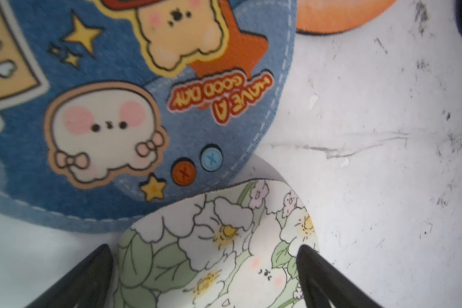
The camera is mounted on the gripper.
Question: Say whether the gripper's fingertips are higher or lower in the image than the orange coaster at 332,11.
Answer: lower

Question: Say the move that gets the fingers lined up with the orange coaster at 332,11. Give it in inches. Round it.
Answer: right: 3 inches and up: 4 inches

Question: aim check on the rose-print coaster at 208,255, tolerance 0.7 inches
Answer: yep

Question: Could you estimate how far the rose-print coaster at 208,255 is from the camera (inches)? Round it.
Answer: 4 inches

